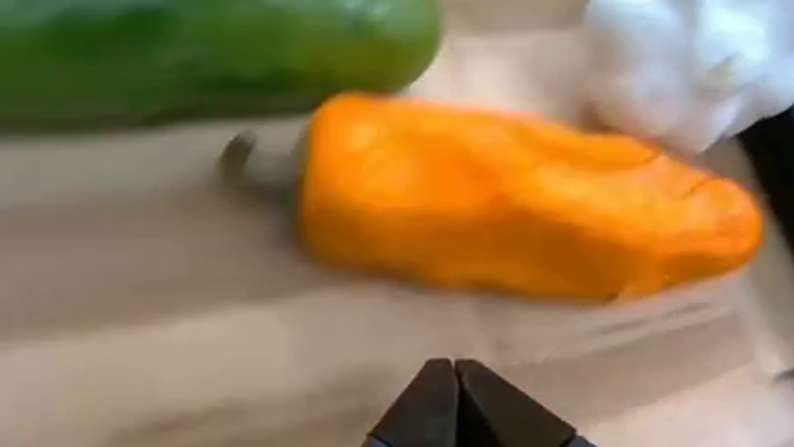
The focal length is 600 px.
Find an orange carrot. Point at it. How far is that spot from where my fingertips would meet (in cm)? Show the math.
Where the fingertips would meet: at (465, 383), depth ≈ 10.9 cm
Orange carrot: at (525, 226), depth ≈ 12.8 cm
Forward = object depth − fingertip depth = 12.8 − 10.9 = 1.9 cm
Right of the fingertips ≈ 1.5 cm
Down from the fingertips ≈ -3.0 cm
Straight-line distance = √(forward² + right² + down²) = √(1.9² + 1.5² + (-3.0)²) = 3.9 cm
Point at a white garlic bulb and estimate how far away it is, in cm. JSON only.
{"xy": [719, 32], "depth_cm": 14.3}
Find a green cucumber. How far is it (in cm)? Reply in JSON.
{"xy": [109, 32], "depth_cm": 11.9}
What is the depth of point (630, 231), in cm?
13.3
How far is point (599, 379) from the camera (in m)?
0.150
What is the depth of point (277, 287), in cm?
14.1
